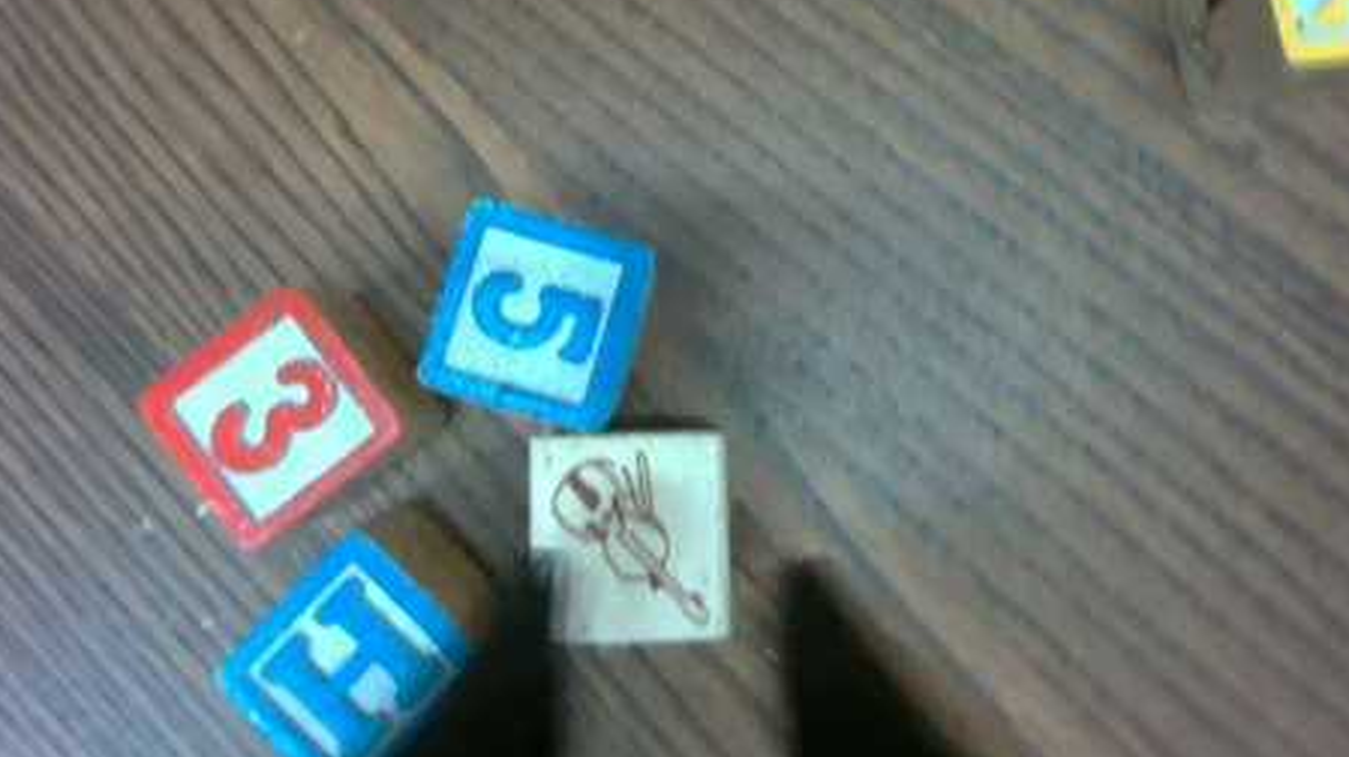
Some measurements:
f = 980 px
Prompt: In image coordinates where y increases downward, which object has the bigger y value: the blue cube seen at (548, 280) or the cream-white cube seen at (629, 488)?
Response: The cream-white cube.

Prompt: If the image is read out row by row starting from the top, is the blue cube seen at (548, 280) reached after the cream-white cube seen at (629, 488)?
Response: No.

